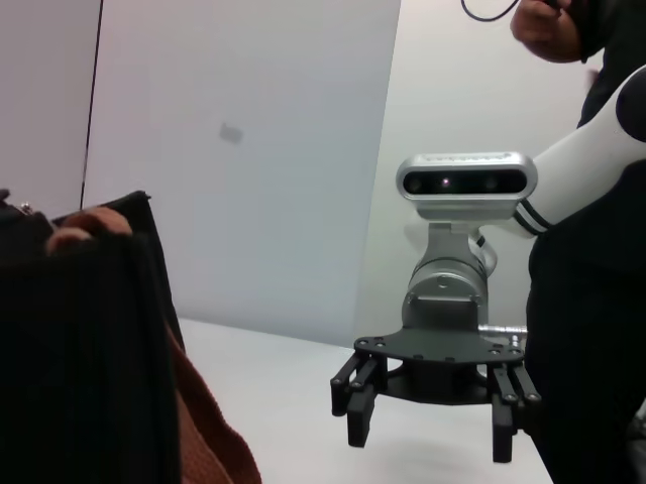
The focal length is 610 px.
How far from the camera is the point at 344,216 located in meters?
0.832

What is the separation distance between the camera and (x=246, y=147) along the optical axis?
0.833 meters

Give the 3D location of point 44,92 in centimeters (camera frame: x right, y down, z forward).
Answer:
(-32.7, -18.5, 75.0)

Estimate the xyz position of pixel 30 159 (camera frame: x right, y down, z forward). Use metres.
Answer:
(-0.342, -0.102, 0.745)

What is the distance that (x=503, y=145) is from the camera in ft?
5.533

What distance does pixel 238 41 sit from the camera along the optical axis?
0.819 m

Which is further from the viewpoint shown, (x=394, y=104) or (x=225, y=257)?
(x=394, y=104)

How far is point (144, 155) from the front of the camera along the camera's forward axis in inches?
33.45

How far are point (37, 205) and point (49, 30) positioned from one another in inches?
8.29

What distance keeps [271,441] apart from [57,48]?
0.551 meters

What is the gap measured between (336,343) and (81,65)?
0.504 metres

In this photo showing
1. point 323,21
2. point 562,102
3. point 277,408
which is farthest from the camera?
point 562,102

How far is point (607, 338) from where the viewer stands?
0.821m

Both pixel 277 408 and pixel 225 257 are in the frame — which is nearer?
pixel 277 408

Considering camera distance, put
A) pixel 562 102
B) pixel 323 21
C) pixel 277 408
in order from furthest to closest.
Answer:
pixel 562 102, pixel 323 21, pixel 277 408

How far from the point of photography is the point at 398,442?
0.535m

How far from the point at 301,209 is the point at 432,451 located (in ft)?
1.310

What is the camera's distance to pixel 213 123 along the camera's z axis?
834 mm

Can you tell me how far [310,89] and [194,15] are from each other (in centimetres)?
18.2

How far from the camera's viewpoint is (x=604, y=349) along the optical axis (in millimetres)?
825

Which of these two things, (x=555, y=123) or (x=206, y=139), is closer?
(x=206, y=139)

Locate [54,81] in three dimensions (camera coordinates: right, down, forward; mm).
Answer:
(-322, -201, 762)

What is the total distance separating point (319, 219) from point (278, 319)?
0.151 m
